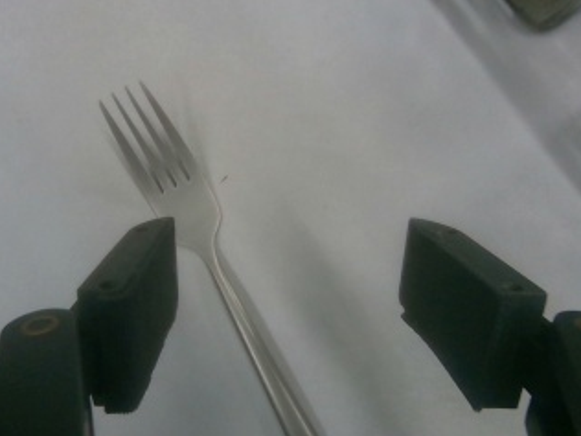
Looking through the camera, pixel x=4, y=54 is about 16.2cm away.
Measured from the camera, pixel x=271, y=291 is 15.6cm away.
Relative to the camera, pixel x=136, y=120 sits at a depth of 16.1cm.
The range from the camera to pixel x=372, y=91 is 16.7cm.
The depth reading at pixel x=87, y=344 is 6.5cm.
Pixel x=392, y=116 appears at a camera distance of 16.6cm.
